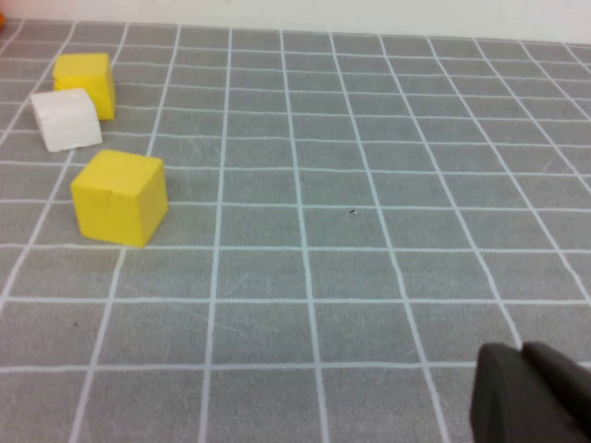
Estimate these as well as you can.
Can you tell if the spot at pixel (576,125) is more than 9 in away from the camera? Return JSON. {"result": true}
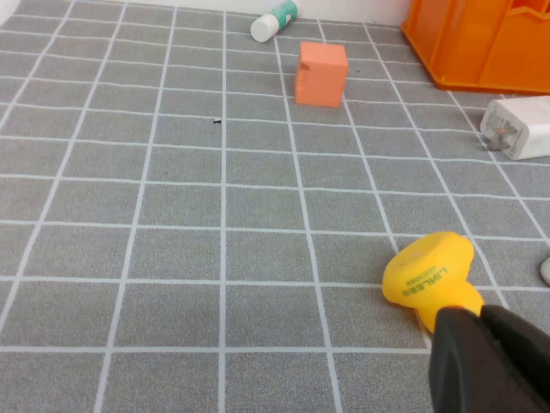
Can you tell if the yellow duck at (430,277) is more than 20 in away from the camera? Return JSON. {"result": false}
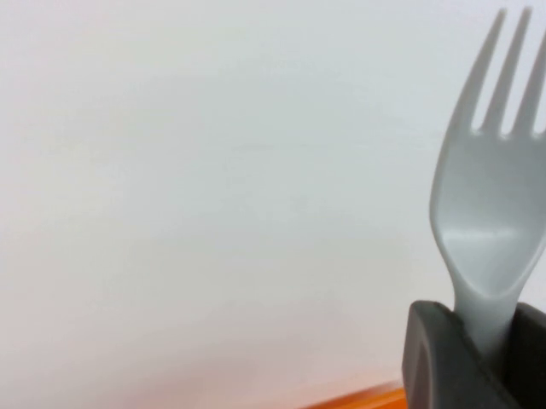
Can you tell if the pale grey-green fork at (490,212) is more than 4 in away from the camera? Return JSON. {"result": true}
